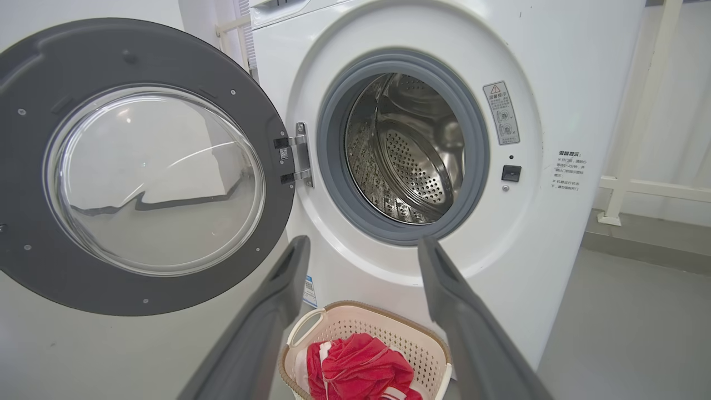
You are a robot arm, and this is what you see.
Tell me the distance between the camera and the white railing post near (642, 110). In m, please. 0.901
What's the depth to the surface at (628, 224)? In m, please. 1.036
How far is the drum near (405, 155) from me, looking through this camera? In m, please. 0.889
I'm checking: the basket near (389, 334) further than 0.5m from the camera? yes
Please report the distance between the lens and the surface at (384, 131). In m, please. 0.899
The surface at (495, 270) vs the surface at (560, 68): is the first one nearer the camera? no
